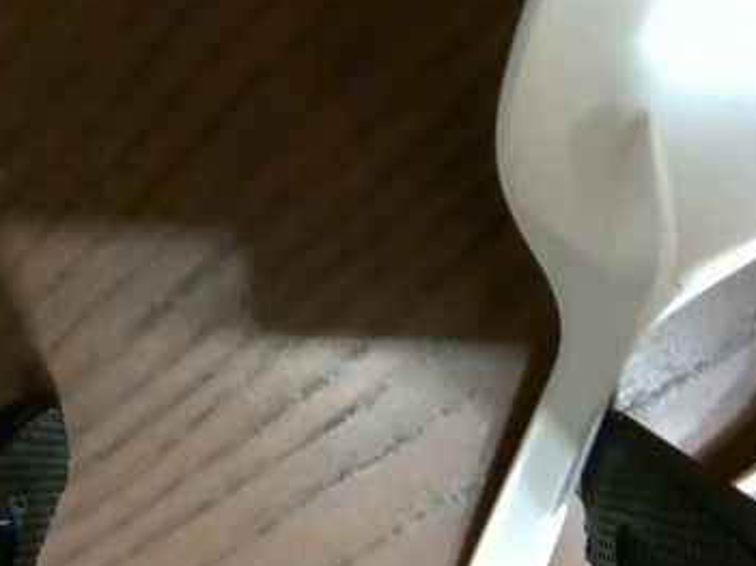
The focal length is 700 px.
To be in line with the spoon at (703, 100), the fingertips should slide 1.6 inches to the right.
